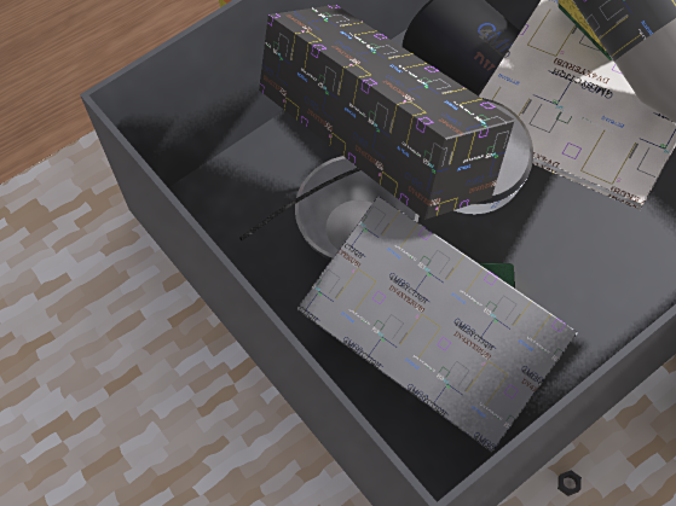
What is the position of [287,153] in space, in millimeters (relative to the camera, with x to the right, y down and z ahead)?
(-46, -90, 915)

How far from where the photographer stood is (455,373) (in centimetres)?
73.7

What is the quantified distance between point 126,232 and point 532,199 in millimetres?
359

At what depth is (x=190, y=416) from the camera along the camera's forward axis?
31.66 inches

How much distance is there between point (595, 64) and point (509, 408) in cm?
29.6

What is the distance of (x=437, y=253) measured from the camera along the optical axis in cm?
75.3

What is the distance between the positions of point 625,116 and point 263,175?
31.6cm

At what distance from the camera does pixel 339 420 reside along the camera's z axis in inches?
26.40

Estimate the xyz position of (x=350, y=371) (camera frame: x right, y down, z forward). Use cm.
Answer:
(1.0, 9.6, 81.5)

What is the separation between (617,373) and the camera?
26.44 inches

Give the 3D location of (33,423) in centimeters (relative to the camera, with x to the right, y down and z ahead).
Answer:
(-24.6, 13.7, 80.6)

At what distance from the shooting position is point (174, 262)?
2.817 feet

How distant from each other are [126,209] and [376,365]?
0.29m

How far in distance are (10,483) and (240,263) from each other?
257 mm

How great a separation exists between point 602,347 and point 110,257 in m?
0.42

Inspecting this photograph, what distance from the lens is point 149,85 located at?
783 millimetres

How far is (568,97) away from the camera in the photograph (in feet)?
2.66

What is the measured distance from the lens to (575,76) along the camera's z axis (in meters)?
0.82
